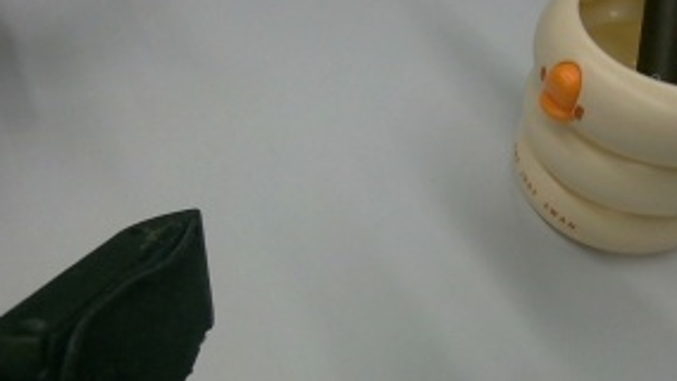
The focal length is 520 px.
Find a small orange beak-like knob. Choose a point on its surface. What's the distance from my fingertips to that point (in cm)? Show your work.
Where the fingertips would meet: at (457, 236), depth ≈ 11.2 cm
Small orange beak-like knob: at (561, 89), depth ≈ 18.5 cm
Forward = object depth - fingertip depth = 18.5 - 11.2 = 7.3 cm
Right of the fingertips ≈ 4.3 cm
Down from the fingertips ≈ -4.7 cm
Total distance = √(forward² + right² + down²) = √(7.3² + 4.3² + (-4.7)²) = 9.7 cm
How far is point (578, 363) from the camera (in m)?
0.218
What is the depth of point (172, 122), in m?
0.302
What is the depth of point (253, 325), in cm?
23.1
